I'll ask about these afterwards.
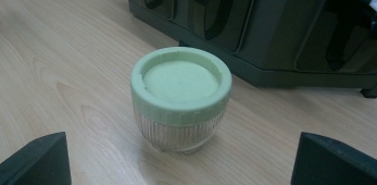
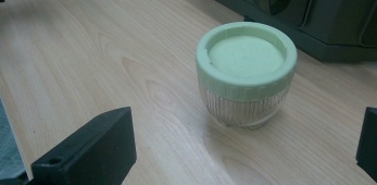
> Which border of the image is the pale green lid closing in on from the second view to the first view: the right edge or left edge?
Left edge
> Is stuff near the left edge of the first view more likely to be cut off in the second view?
No
